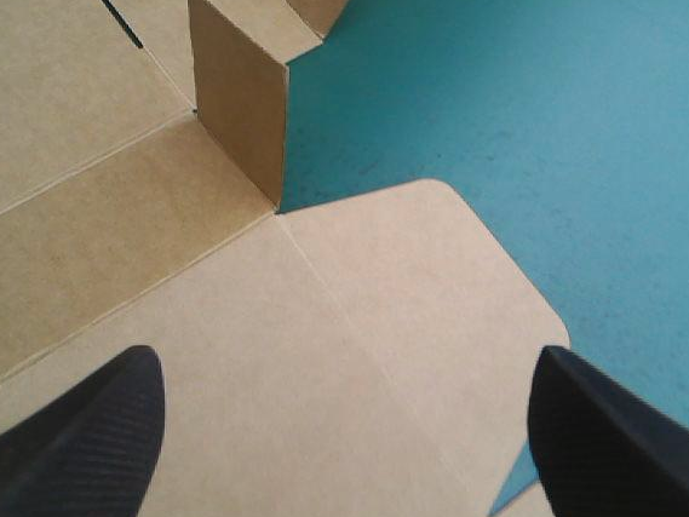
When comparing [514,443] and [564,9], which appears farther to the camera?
[564,9]

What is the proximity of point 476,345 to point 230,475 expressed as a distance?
14.2 cm

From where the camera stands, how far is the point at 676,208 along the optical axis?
37.3 cm

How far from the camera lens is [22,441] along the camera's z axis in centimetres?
8.4

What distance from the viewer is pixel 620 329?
339 millimetres

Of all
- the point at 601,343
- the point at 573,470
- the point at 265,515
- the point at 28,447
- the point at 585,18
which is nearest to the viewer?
the point at 28,447

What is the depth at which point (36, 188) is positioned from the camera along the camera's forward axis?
0.340 metres

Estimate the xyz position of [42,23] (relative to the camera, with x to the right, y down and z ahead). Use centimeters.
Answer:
(-19.9, -15.5, 39.0)

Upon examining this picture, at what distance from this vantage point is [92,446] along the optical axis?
92 mm

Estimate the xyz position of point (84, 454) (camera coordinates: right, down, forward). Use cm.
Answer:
(-3.8, 2.9, 9.0)

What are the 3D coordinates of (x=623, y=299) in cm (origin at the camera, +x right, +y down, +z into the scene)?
(15.8, 2.3, 34.6)

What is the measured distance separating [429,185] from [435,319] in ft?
0.274

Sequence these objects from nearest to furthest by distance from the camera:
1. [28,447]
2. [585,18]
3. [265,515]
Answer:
[28,447], [265,515], [585,18]

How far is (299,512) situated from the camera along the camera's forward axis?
0.288 m

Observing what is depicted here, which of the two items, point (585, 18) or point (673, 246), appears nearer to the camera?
point (673, 246)

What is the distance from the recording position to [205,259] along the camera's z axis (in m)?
0.330

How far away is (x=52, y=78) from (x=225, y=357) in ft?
0.704

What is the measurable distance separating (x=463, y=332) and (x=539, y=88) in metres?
0.183

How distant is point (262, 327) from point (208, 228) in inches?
2.60

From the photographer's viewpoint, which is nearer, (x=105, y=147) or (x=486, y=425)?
(x=486, y=425)

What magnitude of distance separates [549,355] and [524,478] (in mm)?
215

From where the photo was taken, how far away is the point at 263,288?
32.7cm

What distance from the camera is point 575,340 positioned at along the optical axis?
33.4 cm
